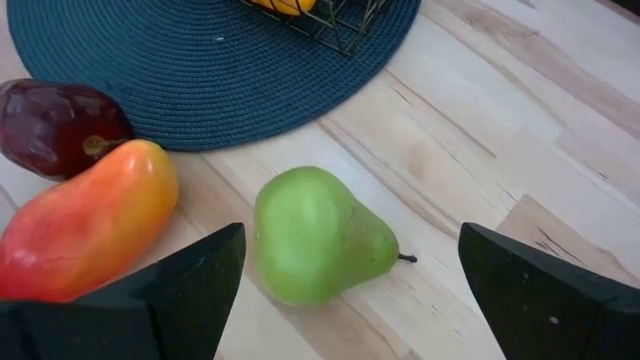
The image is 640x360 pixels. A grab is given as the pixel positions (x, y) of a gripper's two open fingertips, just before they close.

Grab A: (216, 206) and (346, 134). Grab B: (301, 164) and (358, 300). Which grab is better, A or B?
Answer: B

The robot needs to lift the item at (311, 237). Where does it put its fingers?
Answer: [[244, 274], [386, 203]]

